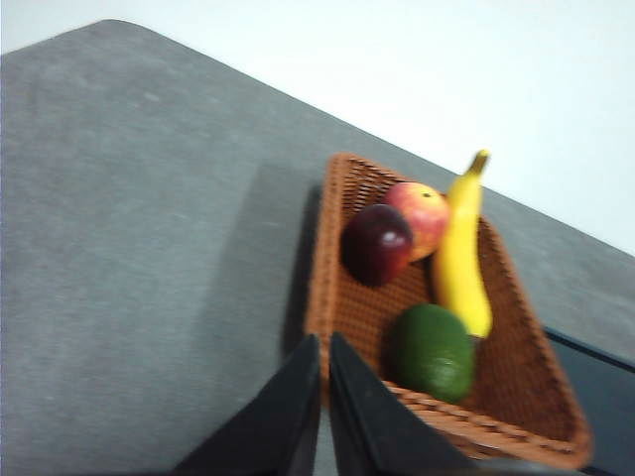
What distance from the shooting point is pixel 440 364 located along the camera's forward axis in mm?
281

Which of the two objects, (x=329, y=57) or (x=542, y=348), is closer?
(x=542, y=348)

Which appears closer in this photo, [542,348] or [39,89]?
[542,348]

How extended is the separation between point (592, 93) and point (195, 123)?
573 mm

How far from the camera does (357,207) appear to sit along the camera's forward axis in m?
0.473

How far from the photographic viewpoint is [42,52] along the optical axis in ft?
1.560

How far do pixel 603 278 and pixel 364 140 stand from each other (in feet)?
1.389

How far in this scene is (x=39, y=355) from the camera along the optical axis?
9.28 inches

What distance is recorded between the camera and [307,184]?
0.505m

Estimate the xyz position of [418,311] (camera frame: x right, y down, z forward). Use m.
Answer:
(0.066, 0.052, 0.317)

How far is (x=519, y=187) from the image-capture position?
2.531ft

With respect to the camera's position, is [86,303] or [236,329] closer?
[86,303]

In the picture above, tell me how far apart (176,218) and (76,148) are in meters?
0.105

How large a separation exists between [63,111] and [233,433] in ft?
1.396

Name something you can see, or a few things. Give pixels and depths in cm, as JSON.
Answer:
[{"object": "brown woven wicker basket", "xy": [516, 397], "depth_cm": 32.8}, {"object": "yellow banana", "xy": [461, 263], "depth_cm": 40.2}, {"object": "grey tabletop", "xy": [139, 248], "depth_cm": 32.2}, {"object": "dark red-purple round fruit", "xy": [377, 244], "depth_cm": 35.9}, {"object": "red apple", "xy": [420, 213], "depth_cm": 40.1}]

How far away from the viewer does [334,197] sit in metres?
0.377

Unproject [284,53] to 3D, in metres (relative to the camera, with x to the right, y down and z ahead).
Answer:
(-0.060, -0.273, 0.663)

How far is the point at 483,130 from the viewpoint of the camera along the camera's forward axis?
0.716 m
